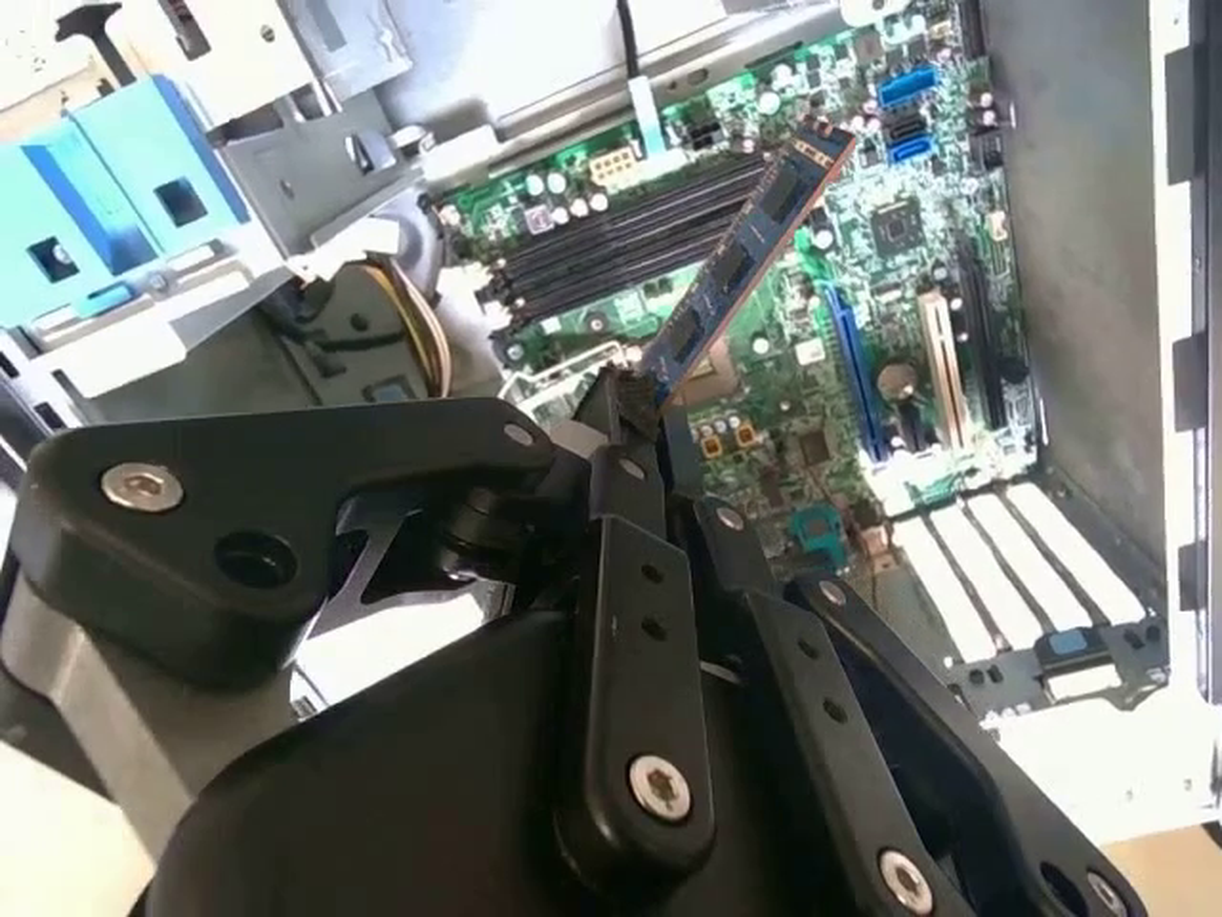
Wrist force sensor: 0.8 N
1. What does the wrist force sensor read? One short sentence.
The wrist force sensor reads 0.8 N.
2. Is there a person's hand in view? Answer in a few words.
No, no hand visible.
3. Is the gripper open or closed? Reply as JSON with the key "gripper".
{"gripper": "closed"}
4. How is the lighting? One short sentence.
The lighting is bright, with some areas overexposed to white.
